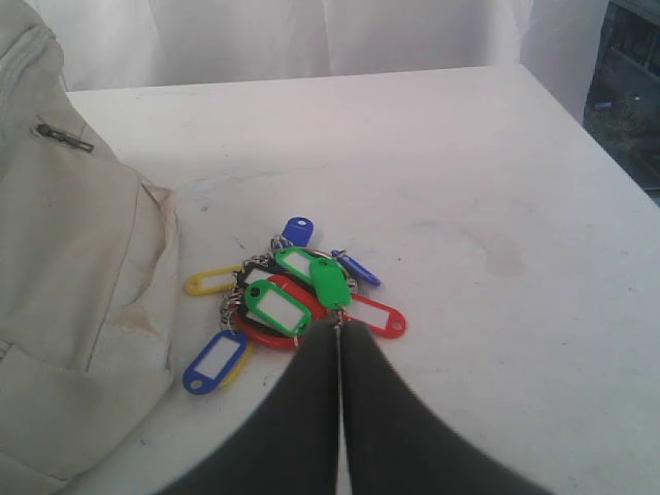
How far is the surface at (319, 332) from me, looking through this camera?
~111 mm
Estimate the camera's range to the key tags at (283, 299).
~322 mm
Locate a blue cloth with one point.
Not visible
